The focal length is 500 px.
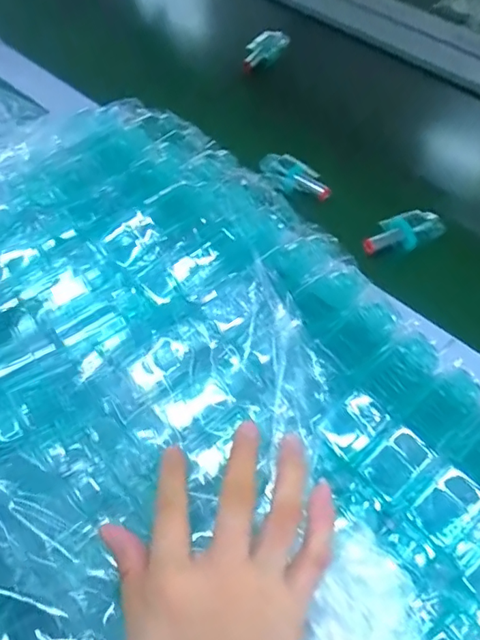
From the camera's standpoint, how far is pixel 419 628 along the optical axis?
267 mm

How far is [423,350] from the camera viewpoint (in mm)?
368

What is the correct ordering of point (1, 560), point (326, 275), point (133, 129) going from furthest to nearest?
point (133, 129) > point (326, 275) > point (1, 560)

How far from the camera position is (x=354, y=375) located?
368 millimetres

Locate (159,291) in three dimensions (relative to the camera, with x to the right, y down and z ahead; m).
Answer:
(-0.060, -0.021, 0.374)

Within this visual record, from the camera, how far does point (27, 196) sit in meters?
0.410

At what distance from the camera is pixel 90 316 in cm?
35.6

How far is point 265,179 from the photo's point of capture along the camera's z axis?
47.3 cm

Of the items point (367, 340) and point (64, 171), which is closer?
point (367, 340)

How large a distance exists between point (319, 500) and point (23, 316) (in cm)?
23.8

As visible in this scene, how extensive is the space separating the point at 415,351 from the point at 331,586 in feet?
0.571

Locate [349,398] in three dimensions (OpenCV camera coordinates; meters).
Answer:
(0.079, 0.057, 0.363)

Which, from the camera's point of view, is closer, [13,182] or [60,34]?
[13,182]

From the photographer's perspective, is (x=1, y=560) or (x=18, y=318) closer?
(x=1, y=560)

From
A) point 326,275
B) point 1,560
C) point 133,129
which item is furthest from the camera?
point 133,129

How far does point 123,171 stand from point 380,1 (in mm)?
488

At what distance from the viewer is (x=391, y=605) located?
0.876 feet

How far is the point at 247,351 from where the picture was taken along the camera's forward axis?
0.365 m

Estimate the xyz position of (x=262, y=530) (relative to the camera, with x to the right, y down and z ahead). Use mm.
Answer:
(12, 112, 267)

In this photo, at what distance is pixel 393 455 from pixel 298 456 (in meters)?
0.082

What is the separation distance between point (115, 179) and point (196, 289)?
13.7 cm

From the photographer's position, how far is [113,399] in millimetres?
337

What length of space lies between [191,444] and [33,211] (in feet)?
0.759
